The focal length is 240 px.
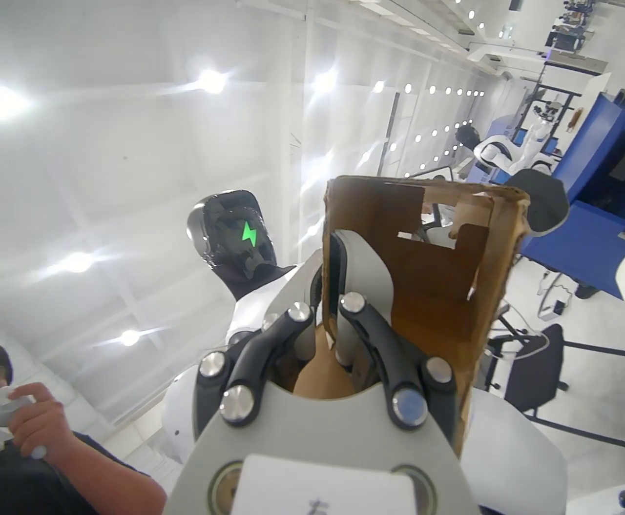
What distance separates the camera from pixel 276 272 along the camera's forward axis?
1.768 feet

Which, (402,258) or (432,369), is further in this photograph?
(402,258)

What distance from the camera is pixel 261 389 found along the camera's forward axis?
0.213 ft

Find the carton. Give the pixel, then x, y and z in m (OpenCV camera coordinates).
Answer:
[435, 278], at (0.075, 0.023, 0.157)

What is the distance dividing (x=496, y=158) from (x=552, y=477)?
2367mm

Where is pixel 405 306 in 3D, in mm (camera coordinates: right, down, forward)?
(57, 42, 160)

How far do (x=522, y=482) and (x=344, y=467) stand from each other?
51.0 centimetres

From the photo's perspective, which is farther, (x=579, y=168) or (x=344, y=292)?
(x=579, y=168)

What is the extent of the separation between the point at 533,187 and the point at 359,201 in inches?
6.94

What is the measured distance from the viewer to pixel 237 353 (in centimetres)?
7.7

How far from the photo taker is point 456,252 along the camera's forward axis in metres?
0.15

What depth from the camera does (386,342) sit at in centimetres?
7.6

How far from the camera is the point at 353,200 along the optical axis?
0.453 ft

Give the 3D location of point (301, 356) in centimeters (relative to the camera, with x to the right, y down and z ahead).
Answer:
(-0.8, 4.3, 8.9)

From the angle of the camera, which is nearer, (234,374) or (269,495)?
(269,495)

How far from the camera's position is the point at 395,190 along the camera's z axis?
0.15m

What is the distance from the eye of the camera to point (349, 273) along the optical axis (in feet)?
0.32

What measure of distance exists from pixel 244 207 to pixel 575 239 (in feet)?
3.99
